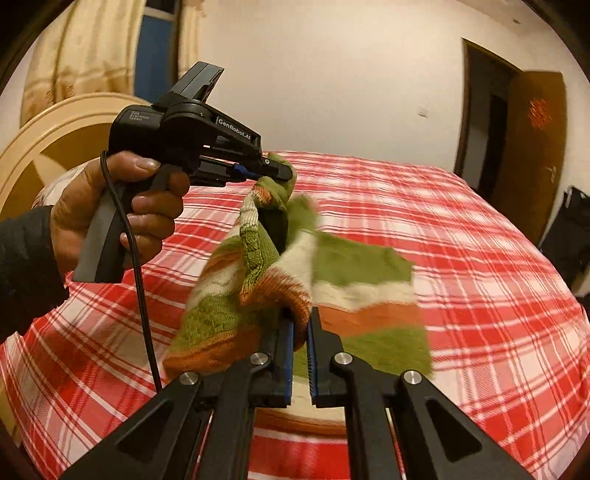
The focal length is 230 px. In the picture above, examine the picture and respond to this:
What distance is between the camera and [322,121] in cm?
178.0

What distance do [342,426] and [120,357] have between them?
229 mm

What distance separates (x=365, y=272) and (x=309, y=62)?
6.879 ft

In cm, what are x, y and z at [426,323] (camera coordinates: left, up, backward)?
(-15.5, -8.3, -23.2)

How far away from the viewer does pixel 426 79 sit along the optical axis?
1.36 metres

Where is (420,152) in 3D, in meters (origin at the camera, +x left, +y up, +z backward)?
(-1.183, 0.985, -1.785)

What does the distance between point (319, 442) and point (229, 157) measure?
0.25 metres

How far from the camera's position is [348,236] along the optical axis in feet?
1.28

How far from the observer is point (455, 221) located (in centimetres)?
48.4

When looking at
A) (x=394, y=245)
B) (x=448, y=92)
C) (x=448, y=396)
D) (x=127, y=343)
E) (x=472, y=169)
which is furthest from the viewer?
(x=472, y=169)

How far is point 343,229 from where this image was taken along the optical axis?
0.41 meters

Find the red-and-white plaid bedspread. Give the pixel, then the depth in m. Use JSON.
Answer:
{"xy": [479, 259], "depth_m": 0.345}

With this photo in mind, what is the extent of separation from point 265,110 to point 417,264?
203.8 centimetres

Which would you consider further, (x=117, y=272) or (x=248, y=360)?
(x=117, y=272)

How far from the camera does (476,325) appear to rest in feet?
0.72

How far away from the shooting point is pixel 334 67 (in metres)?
1.47

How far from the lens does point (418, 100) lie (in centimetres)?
151.4

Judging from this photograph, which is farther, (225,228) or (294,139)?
(294,139)
